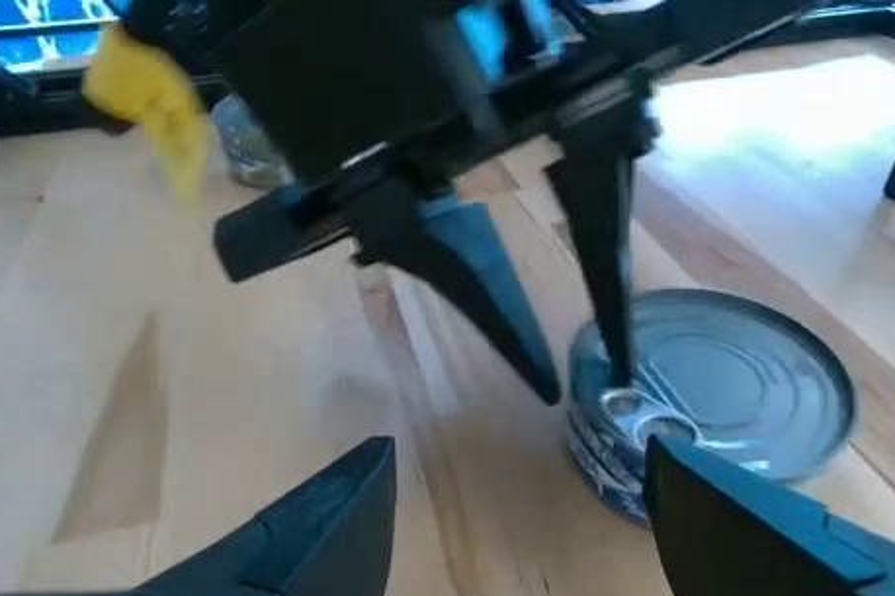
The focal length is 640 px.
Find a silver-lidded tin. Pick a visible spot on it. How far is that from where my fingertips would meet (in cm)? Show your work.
Where the fingertips would meet: at (531, 463), depth: about 10.9 cm
Silver-lidded tin: at (741, 383), depth: about 20.1 cm
Forward = object depth - fingertip depth = 20.1 - 10.9 = 9.2 cm
Right of the fingertips: about 7.5 cm
Down from the fingertips: about -1.0 cm
Straight-line distance = sqrt(forward^2 + right^2 + down^2) = sqrt(9.2^2 + 7.5^2 + (-1.0)^2) = 11.9 cm
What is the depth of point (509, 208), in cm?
34.4
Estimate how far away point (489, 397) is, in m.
0.235
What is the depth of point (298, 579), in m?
0.061
